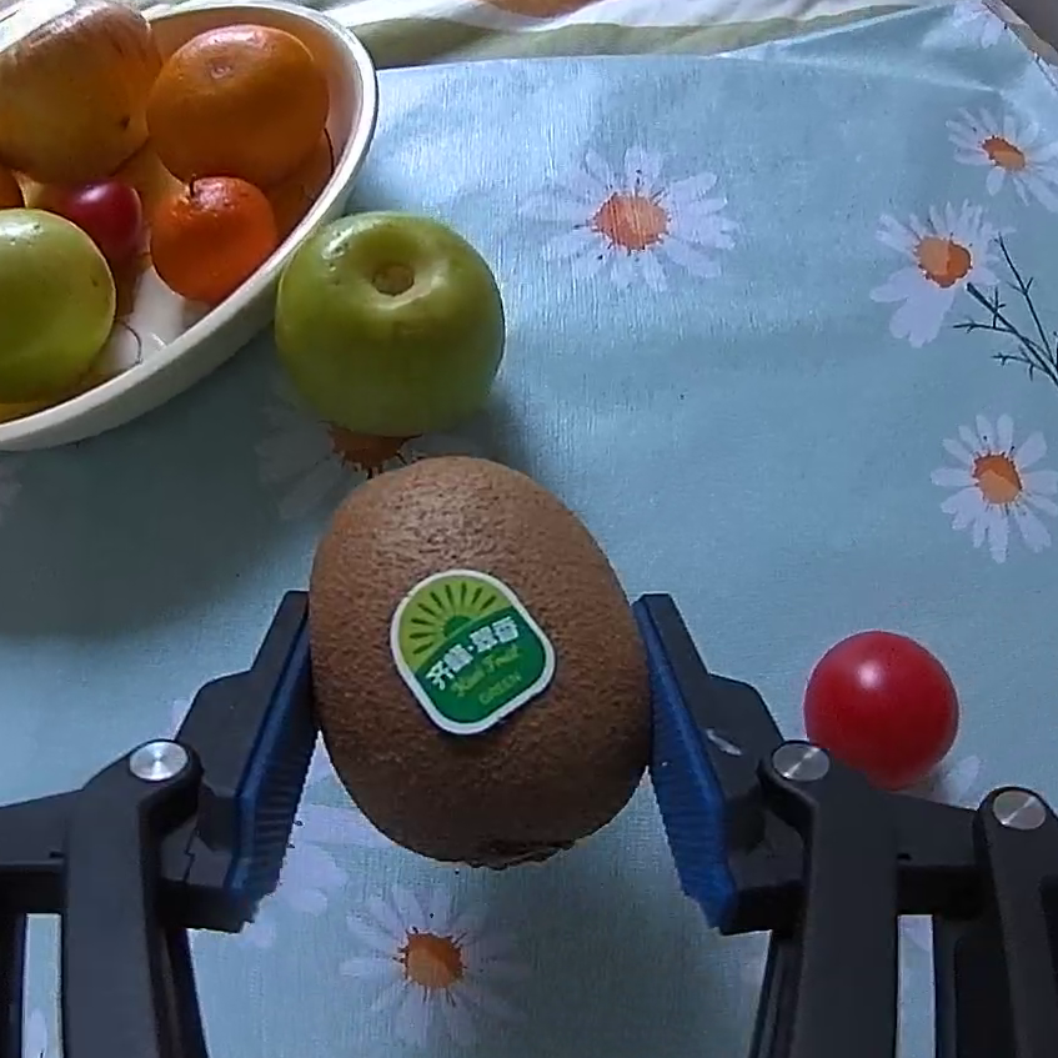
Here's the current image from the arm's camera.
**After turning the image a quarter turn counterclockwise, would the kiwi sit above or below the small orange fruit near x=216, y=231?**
Above.

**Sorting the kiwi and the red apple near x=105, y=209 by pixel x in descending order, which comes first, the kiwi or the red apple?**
The kiwi.

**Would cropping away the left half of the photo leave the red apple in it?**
No.

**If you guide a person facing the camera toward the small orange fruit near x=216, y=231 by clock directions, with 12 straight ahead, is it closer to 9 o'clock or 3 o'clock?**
3 o'clock.

